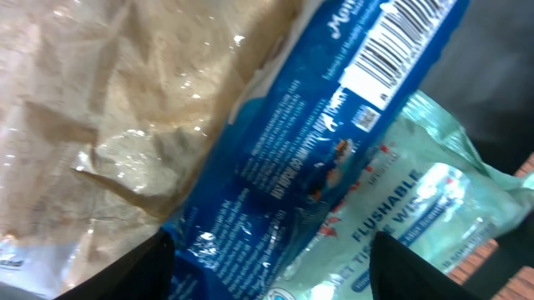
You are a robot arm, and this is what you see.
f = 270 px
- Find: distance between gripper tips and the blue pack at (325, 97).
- About 55 millimetres from the blue pack at (325, 97).
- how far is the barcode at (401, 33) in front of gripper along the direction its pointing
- 10 millimetres or so.
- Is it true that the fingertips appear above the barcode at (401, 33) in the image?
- No.
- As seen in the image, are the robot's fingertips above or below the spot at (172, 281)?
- The robot's fingertips appear above the spot at (172, 281) in the image.
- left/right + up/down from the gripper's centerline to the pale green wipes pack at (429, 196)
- Needs 56 millimetres right and 18 millimetres up to point at the pale green wipes pack at (429, 196).
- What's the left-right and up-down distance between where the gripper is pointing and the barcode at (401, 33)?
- Slide 38 millimetres right and 69 millimetres up.
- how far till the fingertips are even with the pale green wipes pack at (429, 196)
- Still 5 millimetres.
